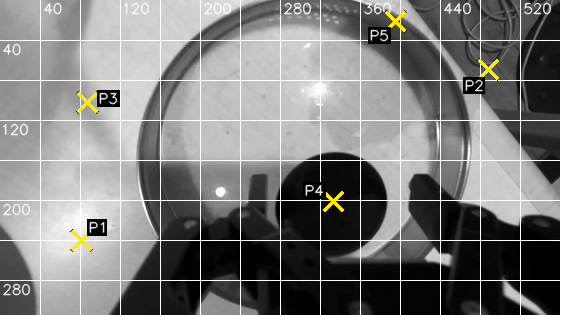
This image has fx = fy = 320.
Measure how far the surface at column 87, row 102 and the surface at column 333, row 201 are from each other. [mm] around 171 millimeters
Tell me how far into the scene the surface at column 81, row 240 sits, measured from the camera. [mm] around 233 millimeters
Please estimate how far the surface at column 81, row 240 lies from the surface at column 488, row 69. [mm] around 1288 millimeters
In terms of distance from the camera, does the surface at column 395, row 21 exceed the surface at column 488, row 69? no
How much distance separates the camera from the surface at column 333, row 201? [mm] around 150 millimeters
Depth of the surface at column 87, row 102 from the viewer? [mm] around 209 millimeters
